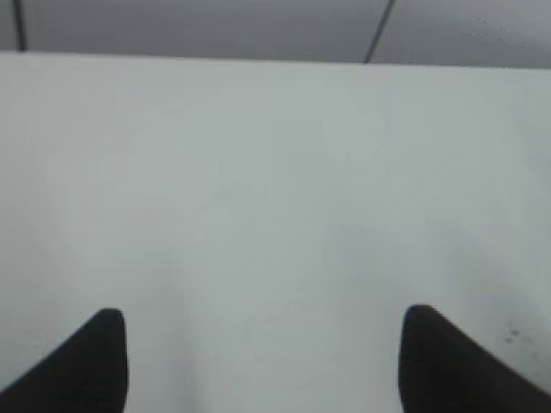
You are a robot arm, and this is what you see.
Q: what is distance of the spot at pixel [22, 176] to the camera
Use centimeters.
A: Approximately 29.0 centimeters.
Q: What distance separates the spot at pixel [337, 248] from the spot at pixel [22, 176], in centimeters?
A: I get 18.4 centimeters.
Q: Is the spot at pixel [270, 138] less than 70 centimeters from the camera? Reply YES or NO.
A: YES
